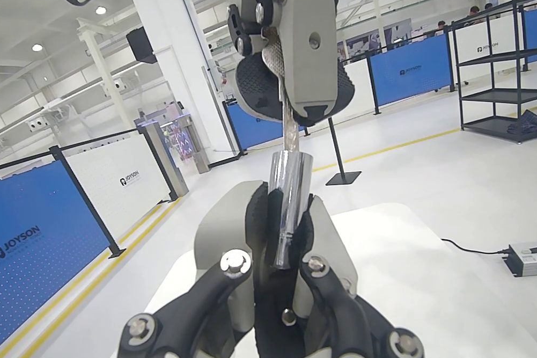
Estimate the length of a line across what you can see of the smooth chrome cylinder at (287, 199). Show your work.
Actual span ≈ 5.1 cm
Endpoints: (279, 268), (293, 151)
Span in the image = sqrt((293 - 279)^2 + (268 - 151)^2) = 118 px
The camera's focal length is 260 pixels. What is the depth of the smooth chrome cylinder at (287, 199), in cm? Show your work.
Depth = focal length * actual span / span in the image = 260 * 5.1 / 118 = 11.2 cm
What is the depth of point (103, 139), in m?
2.90
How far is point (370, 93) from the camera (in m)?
4.83
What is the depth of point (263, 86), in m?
0.13
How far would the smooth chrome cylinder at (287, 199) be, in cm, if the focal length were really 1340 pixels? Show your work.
Depth = focal length * actual span / span in the image = 1340 * 5.1 / 118 = 57.9 cm
